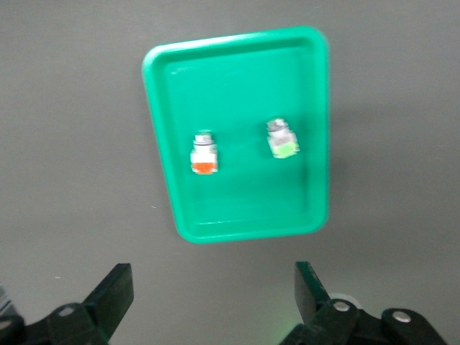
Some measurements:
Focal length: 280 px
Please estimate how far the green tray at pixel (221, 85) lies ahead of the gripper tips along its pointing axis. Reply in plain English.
Something like 28.6 cm.

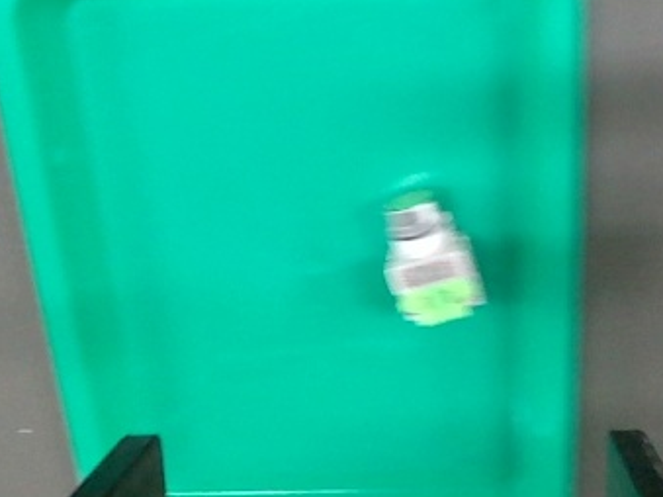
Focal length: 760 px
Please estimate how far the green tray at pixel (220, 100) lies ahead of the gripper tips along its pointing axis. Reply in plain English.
Something like 21.4 cm.

